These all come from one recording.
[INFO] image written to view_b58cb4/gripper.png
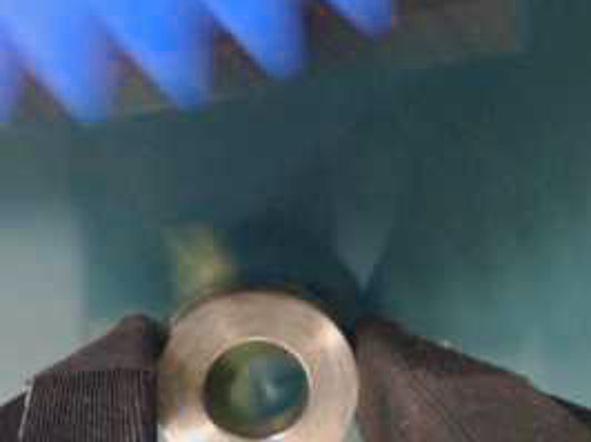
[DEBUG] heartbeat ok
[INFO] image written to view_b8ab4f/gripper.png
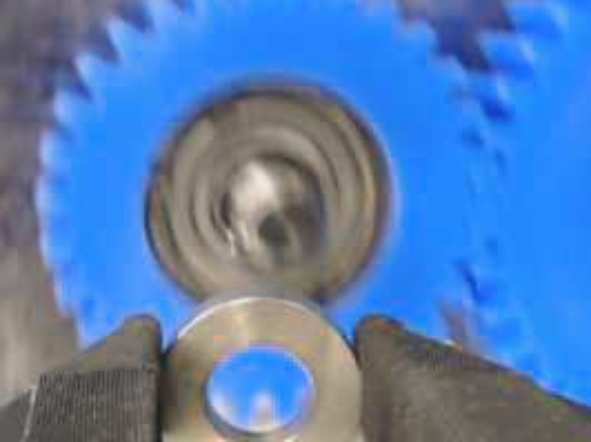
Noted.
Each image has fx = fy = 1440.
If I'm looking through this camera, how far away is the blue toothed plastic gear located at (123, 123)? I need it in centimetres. roughly 20 centimeters
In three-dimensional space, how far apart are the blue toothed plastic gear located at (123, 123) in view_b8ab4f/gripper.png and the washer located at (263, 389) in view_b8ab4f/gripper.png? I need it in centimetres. roughly 4 centimeters
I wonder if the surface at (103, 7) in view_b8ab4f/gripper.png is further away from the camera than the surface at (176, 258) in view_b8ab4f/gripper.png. yes
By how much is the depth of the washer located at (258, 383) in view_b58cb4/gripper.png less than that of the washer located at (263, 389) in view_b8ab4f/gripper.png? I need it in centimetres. 4 centimeters
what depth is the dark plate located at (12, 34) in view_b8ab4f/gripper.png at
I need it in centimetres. roughly 23 centimeters
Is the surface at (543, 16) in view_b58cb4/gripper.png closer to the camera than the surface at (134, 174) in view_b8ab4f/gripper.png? yes
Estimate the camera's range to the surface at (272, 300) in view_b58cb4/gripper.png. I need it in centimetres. roughly 16 centimeters
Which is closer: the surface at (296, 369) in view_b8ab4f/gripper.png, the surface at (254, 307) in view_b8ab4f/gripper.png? the surface at (254, 307) in view_b8ab4f/gripper.png
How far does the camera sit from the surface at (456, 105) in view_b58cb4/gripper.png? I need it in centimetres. roughly 17 centimeters
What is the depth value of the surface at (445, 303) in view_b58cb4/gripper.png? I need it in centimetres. roughly 18 centimeters
